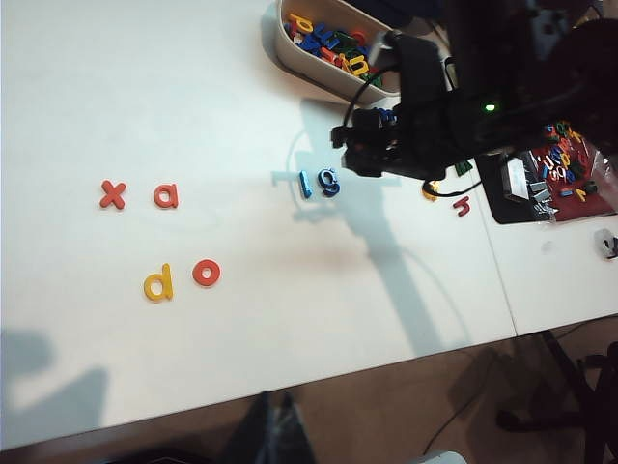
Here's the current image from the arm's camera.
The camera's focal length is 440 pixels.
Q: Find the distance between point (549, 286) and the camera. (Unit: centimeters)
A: 66.4 centimeters.
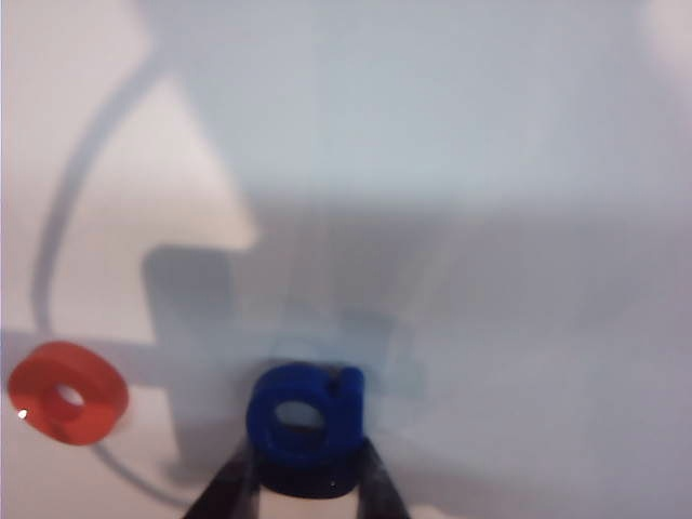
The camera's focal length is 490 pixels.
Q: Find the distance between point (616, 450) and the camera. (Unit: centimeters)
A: 10.2 centimeters.
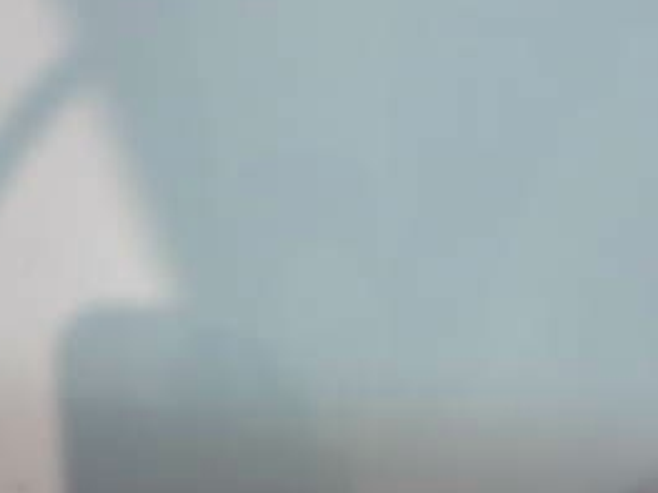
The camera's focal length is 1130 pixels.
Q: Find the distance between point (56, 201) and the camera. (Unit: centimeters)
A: 12.3 centimeters.
